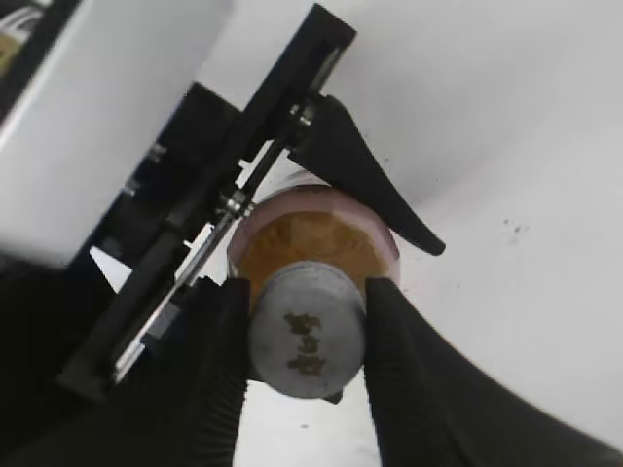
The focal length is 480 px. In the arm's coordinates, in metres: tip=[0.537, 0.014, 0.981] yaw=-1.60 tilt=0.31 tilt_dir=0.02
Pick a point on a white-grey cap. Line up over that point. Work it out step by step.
White-grey cap: pixel (307, 330)
Spot straight below the gripper: (309, 316)
Offset right in the image ≈ 0.000 m
Offset up in the image ≈ 0.002 m
Image right, in the arm's axes = (cos(yaw), sin(yaw)) = (cos(-1.60), sin(-1.60)) = (-0.029, -1.000)
Image up, in the arm's axes = (-sin(yaw), cos(yaw)) = (1.000, -0.029)
Move = offset right × image right + offset up × image up = 0.000 × (-0.029, -1.000) + 0.002 × (1.000, -0.029) = (0.002, 0.000) m
New position = tip + move = (0.537, 0.014) + (0.002, 0.000) = (0.539, 0.014) m
Distance to move = √(0.002² + 0.000²) = 0.002 m
Lined up before the move (within 0.02 m)? 0.002 < 0.02, so yes
